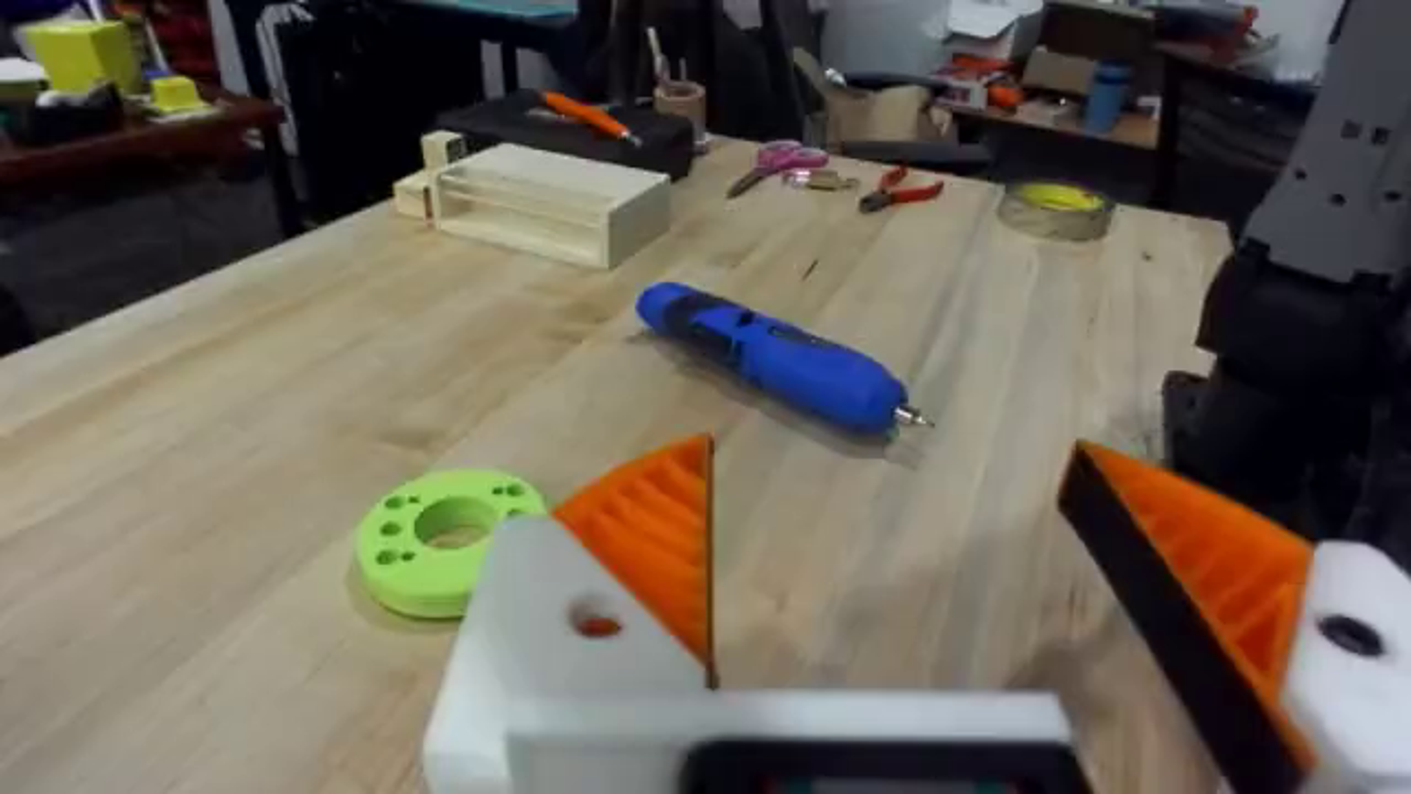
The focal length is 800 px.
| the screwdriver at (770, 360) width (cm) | 4.7 |
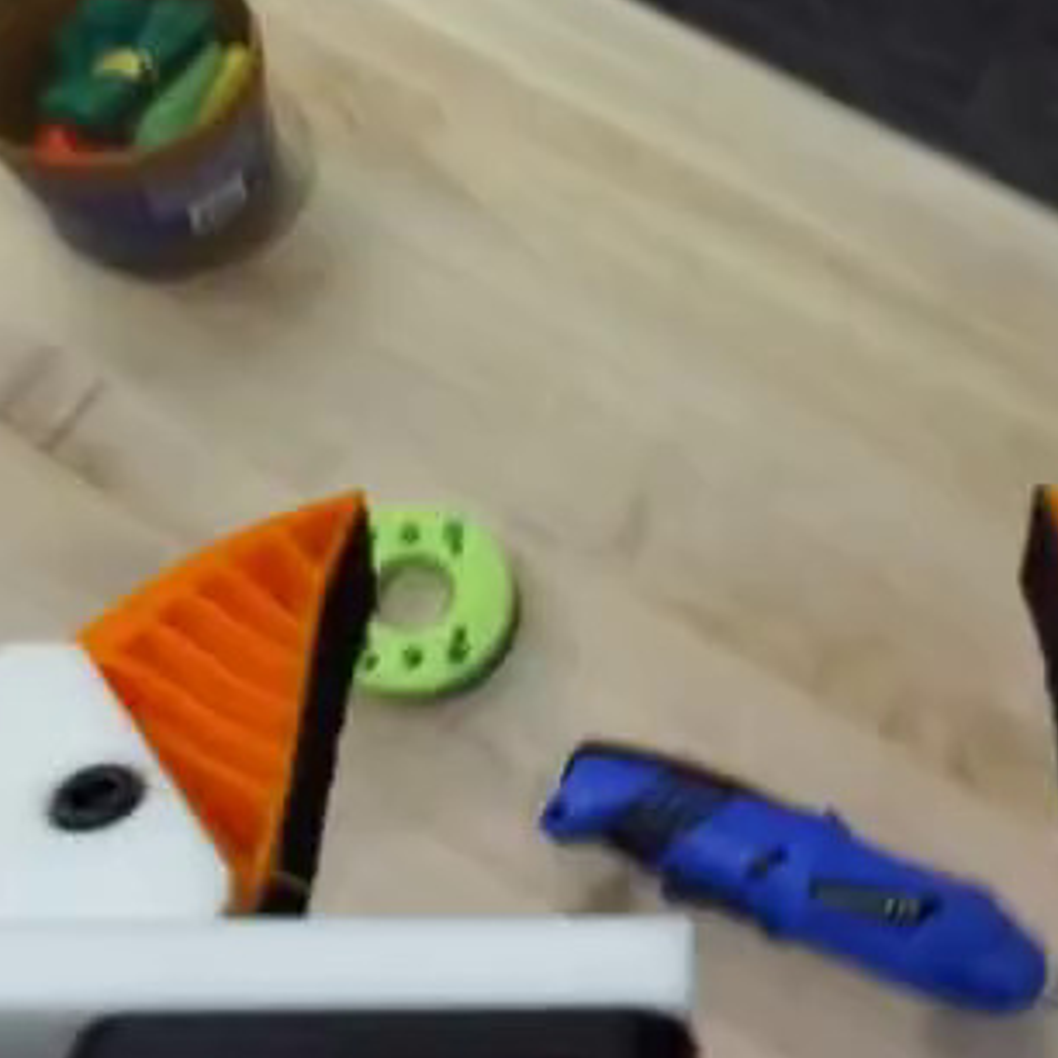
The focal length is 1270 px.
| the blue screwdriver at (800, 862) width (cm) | 4.9 |
